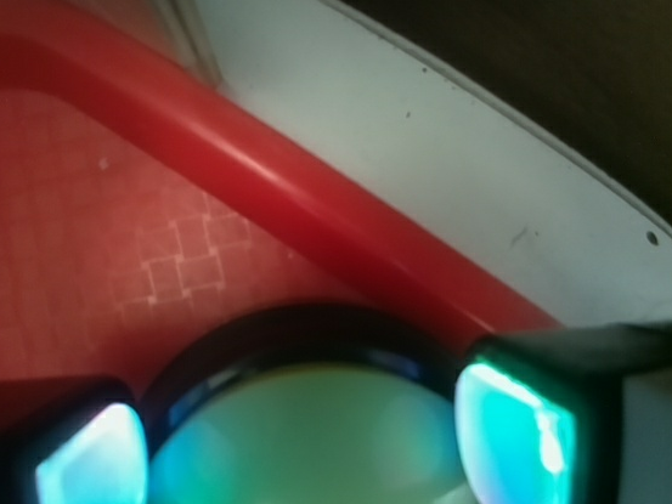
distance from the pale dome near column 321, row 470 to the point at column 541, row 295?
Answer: 7.6cm.
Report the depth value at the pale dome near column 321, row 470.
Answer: 6.3cm.
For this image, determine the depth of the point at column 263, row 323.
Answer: 8.4cm.
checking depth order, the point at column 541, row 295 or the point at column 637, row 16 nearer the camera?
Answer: The point at column 637, row 16.
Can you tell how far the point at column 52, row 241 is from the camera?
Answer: 8.5cm.
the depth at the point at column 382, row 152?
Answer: 10.2cm.
